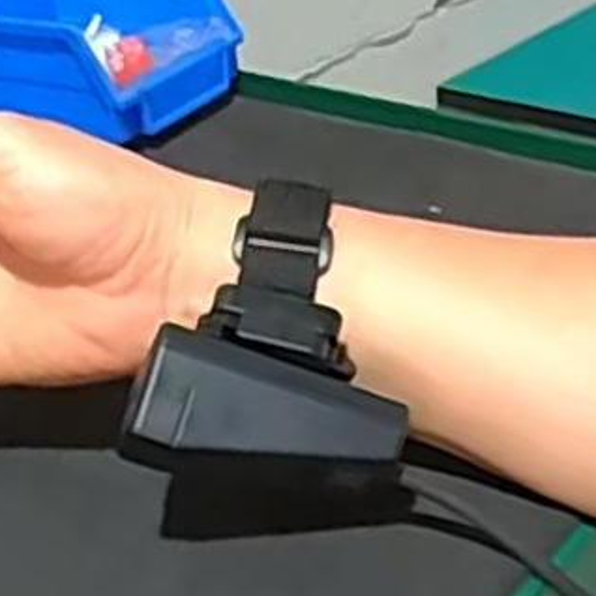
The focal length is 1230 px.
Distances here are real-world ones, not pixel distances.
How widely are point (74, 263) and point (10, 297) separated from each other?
3.4cm

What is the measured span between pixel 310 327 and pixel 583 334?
7.6cm

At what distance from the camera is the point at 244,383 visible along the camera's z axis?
31.8cm

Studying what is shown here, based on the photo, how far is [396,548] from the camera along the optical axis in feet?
1.149

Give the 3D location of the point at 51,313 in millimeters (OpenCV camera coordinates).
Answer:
(-72, 4, 364)

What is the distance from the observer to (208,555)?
1.178 feet

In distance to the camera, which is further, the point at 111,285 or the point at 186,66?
the point at 186,66

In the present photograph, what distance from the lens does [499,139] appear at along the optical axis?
57.6 centimetres

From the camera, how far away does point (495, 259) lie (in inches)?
14.04

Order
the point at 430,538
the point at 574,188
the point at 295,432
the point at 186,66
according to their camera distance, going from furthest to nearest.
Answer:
1. the point at 186,66
2. the point at 574,188
3. the point at 430,538
4. the point at 295,432

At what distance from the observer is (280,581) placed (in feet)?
1.138

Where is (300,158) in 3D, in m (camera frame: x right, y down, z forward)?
(0.001, -0.071, 0.619)

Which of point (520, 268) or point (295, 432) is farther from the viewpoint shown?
point (520, 268)

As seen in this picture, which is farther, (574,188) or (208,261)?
(574,188)

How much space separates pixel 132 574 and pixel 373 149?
12.08 inches

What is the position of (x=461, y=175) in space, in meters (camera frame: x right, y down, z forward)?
(0.078, -0.058, 0.580)

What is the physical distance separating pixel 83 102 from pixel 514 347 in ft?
1.134

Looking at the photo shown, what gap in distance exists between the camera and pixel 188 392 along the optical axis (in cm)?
31.3

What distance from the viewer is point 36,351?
365 millimetres

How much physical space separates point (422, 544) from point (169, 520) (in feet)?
0.247

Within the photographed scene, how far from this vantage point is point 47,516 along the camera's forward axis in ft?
1.256

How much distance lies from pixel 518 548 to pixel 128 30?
0.449 m

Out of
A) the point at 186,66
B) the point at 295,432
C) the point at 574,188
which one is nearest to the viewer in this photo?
the point at 295,432
